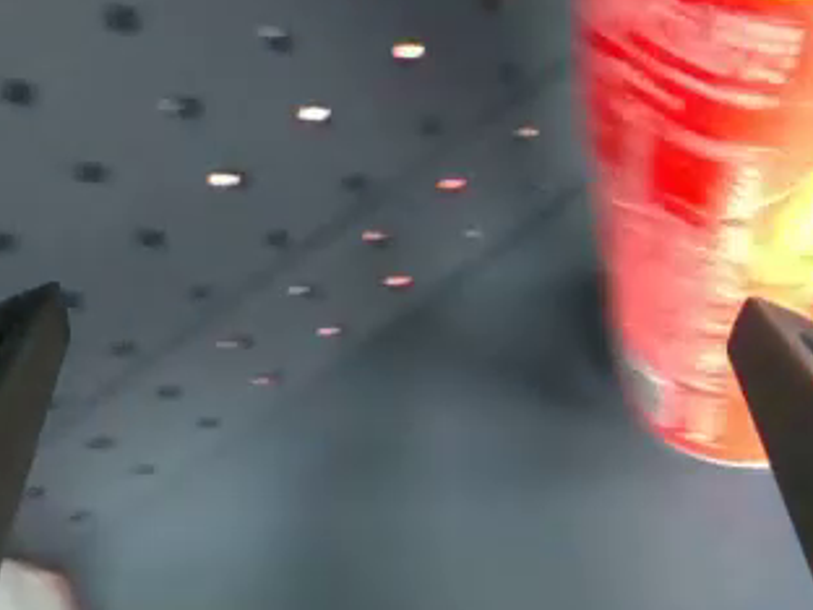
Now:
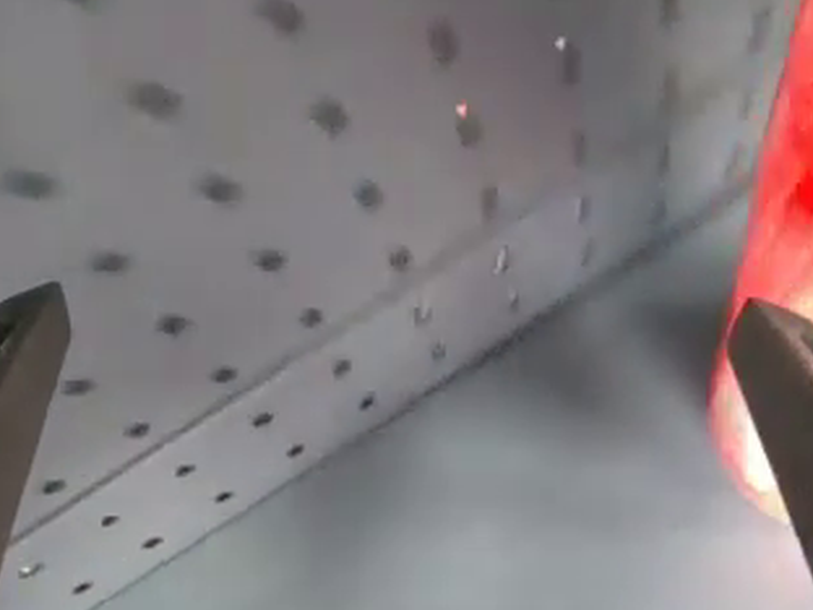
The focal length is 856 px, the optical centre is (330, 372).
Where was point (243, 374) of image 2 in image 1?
[217, 294]
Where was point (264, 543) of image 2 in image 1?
[245, 466]
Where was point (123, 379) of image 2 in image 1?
[109, 297]
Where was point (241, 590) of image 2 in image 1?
[226, 509]
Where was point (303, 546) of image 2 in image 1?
[281, 465]
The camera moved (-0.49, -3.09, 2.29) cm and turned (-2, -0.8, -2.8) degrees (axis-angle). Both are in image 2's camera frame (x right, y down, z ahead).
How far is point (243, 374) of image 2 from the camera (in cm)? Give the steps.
Match in image 1: (217, 294)
Lens distortion: small
Corrected for the turn = (217, 294) rotated by (2, 0.8, 2.8) degrees = (233, 259)
Parallax in y = 259 - 374 = -115 px
Pixels from centre = 259 - 372 = -113 px
Depth = (focal length × move down - pixels from centre × move ahead) / parallax = (856 × (-3.09) - (-113) × 2.29) / (-115) = (-2645.04 - (-258.77)) / (-115) = -2386.27 / (-115) = 20.8 cm
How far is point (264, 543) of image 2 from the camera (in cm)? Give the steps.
Match in image 1: (245, 466)
Lens distortion: small
Corrected for the turn = (245, 466) rotated by (2, 0.8, 2.8) degrees = (254, 432)
Parallax in y = 432 - 543 = -111 px
Pixels from centre = 432 - 372 = 60 px
Depth = (focal length × move down - pixels from centre × move ahead) / parallax = (856 × (-3.09) - 60 × 2.29) / (-111) = (-2645.04 - 137.4) / (-111) = -2782.44 / (-111) = 25.1 cm
